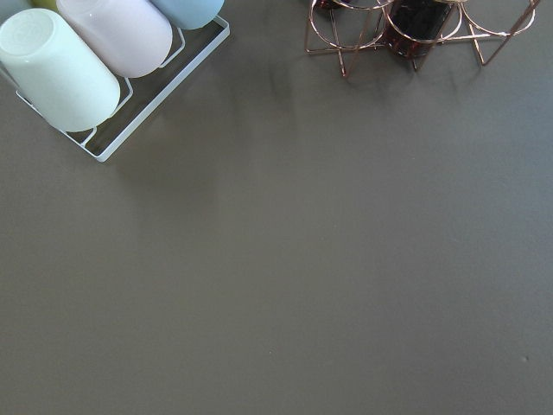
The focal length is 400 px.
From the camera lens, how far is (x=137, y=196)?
1.417 feet

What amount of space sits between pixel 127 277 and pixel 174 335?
0.249 feet

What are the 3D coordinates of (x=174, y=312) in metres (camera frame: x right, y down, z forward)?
(-0.102, 0.102, 0.399)

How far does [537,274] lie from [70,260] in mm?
482

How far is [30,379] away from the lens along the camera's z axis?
0.38 meters

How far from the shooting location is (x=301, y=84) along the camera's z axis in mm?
474

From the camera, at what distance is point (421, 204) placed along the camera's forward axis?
43.4 centimetres

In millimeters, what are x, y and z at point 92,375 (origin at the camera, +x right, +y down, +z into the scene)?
(-175, 158, 382)

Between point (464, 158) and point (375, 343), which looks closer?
point (375, 343)

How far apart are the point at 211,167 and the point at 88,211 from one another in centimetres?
13.7

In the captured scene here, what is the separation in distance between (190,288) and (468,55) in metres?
0.42

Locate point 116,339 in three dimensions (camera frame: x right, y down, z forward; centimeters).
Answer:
(-15.6, 12.6, 39.1)

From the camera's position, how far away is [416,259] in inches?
16.42

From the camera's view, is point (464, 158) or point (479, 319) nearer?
point (479, 319)

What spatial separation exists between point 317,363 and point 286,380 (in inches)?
1.33

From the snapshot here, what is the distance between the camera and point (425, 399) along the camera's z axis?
38.0cm

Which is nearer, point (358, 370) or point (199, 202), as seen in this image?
point (358, 370)

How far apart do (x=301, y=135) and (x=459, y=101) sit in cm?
19.1

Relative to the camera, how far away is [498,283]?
412 millimetres

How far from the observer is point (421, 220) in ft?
1.41

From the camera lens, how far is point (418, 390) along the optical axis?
38.2 centimetres
